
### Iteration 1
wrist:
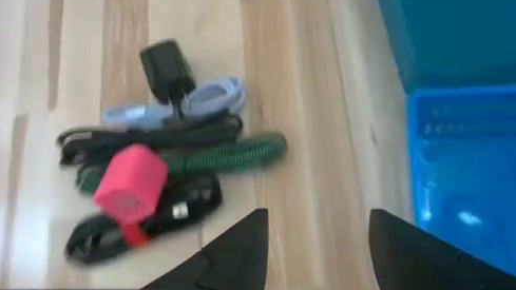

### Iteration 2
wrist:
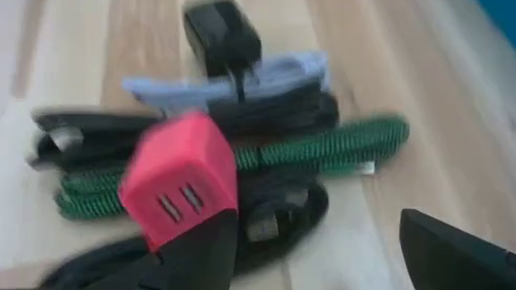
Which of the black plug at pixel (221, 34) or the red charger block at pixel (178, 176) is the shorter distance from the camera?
red charger block

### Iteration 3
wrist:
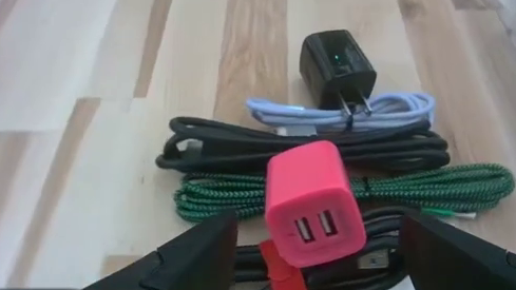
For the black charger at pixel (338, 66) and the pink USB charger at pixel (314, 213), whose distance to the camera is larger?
black charger

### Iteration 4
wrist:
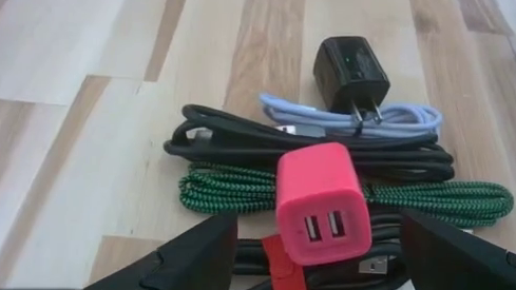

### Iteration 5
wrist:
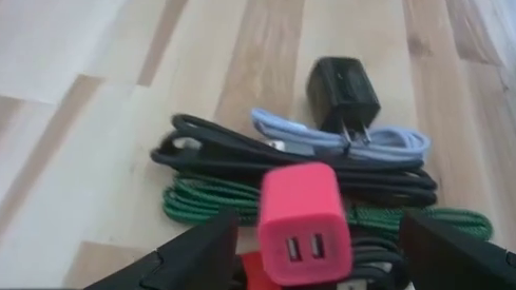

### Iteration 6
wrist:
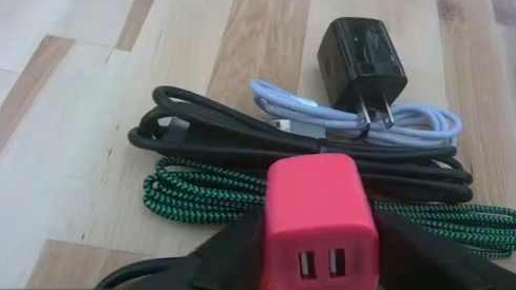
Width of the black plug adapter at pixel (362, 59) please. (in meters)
0.049
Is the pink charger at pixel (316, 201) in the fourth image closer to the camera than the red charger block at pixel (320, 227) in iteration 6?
no
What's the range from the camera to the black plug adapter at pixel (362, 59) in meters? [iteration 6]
0.161
